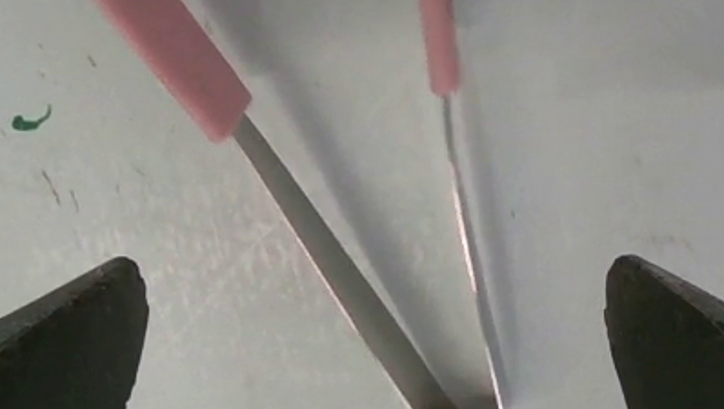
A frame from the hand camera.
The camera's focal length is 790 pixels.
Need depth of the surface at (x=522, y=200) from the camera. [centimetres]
It's 18.9 cm away.
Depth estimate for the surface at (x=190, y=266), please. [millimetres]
Its depth is about 210 mm.
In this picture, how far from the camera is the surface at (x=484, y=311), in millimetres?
About 205 mm from the camera.
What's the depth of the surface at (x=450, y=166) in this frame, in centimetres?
The depth is 18.7 cm.
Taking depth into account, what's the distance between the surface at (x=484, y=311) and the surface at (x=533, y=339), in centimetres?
Straight line: 1.5 cm.
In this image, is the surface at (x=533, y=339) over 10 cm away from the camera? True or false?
True.
